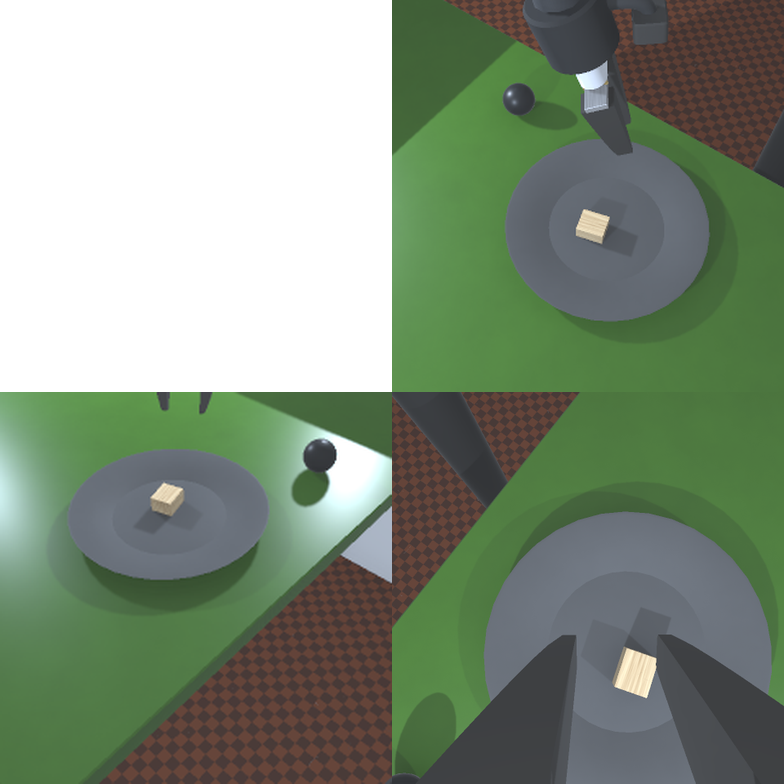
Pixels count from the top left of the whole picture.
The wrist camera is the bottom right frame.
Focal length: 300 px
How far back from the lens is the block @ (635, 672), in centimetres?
about 27.4 cm
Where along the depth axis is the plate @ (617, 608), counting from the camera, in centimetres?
about 30.1 cm
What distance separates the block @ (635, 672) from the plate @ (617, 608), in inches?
about 2.5 in
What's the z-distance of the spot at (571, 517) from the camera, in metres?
about 0.315 m
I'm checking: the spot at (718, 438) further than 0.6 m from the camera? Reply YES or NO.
NO
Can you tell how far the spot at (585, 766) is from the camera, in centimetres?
about 27.5 cm
